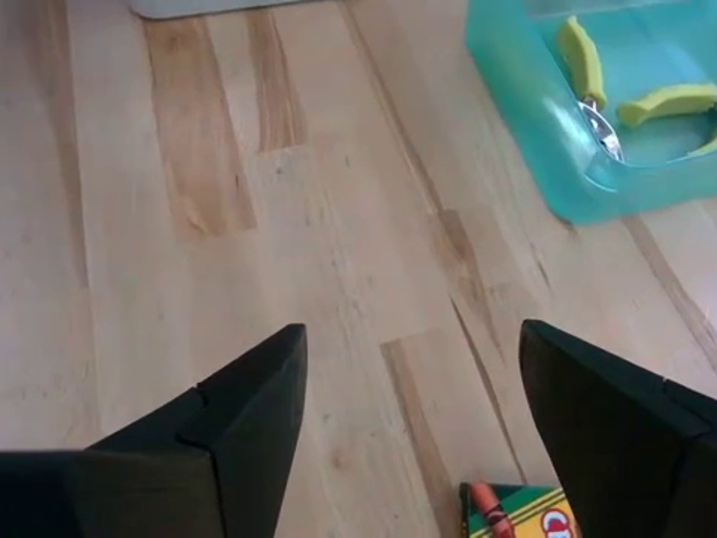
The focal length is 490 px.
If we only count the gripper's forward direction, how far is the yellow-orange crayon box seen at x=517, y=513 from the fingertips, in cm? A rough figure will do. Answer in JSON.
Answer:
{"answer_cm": 6}
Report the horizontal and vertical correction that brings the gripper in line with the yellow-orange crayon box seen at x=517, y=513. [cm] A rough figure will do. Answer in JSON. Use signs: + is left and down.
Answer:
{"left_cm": -5, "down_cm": 11}
